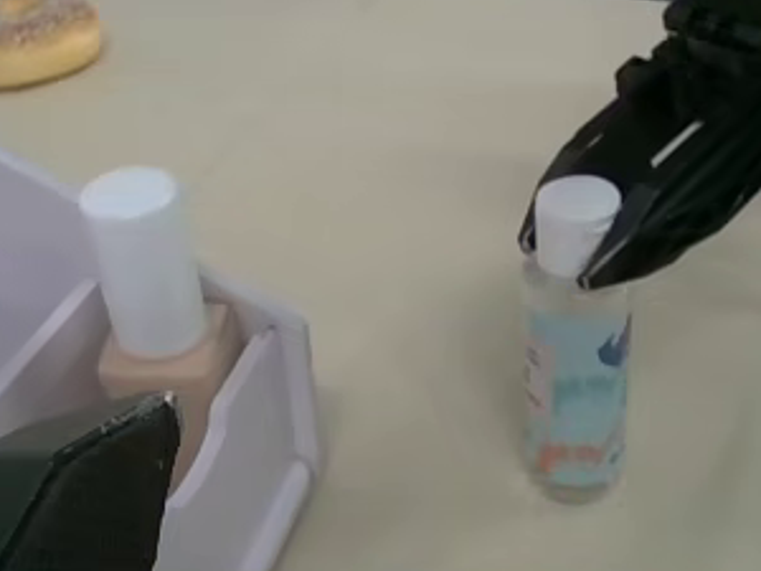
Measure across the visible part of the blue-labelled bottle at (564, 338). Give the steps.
Real size ≈ 3.0 cm
Opposite edges: (526, 338), (630, 338)
Apparent size = 630 - 526 = 104 px
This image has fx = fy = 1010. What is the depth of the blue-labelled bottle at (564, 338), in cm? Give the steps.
Distance from the camera = focal length × real size / apparent size = 1010 × 3.0 / 104 = 29.1 cm
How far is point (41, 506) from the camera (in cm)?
7.2
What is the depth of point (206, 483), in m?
0.255
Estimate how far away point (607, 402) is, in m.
0.305
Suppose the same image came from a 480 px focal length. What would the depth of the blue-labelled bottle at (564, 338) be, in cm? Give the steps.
Distance from the camera = focal length × real size / apparent size = 480 × 3.0 / 104 = 13.8 cm
